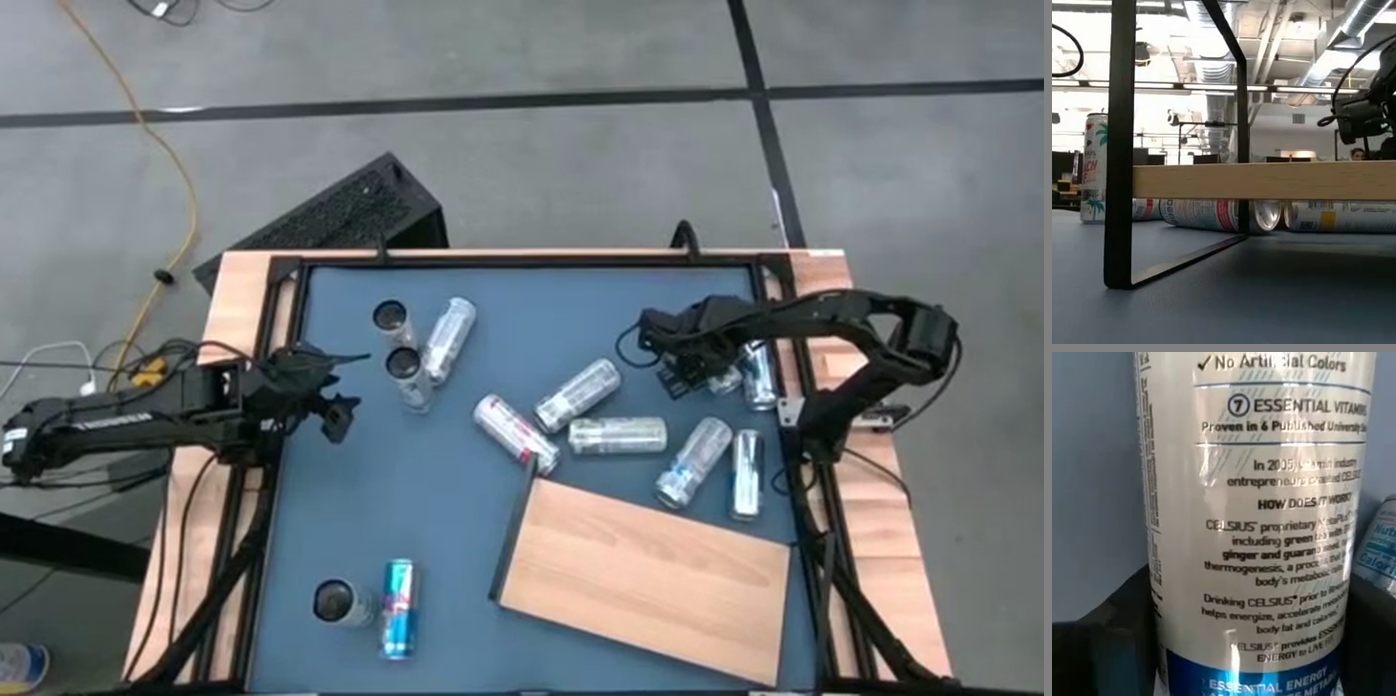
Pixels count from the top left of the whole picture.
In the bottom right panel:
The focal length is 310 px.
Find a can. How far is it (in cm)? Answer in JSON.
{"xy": [1255, 515], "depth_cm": 6.2}
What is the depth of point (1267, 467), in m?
0.060
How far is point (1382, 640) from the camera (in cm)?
7.2
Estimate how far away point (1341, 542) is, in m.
0.071
